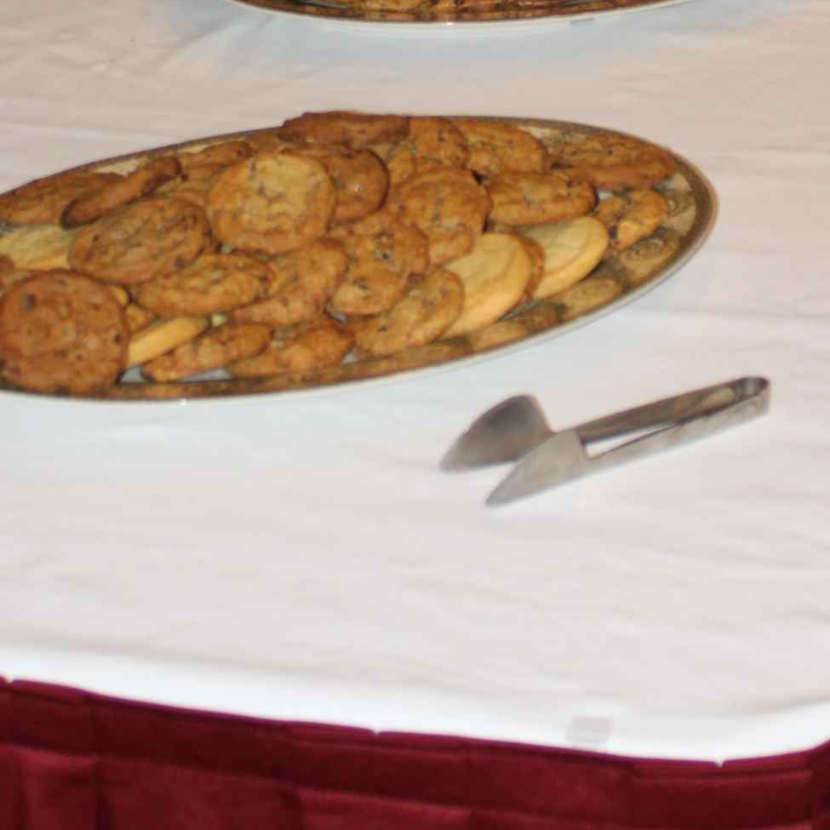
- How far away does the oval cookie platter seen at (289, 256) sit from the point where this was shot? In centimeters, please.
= 226
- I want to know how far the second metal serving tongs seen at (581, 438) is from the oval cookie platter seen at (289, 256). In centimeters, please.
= 22
